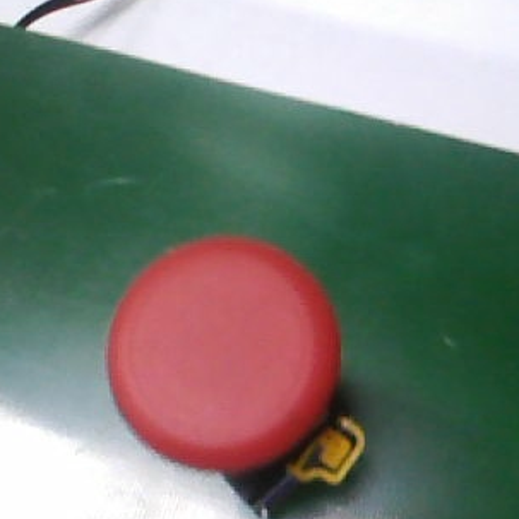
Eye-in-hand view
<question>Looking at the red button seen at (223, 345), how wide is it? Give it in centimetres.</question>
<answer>about 3.8 cm</answer>
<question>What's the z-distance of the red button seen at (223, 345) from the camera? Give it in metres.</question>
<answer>about 0.134 m</answer>
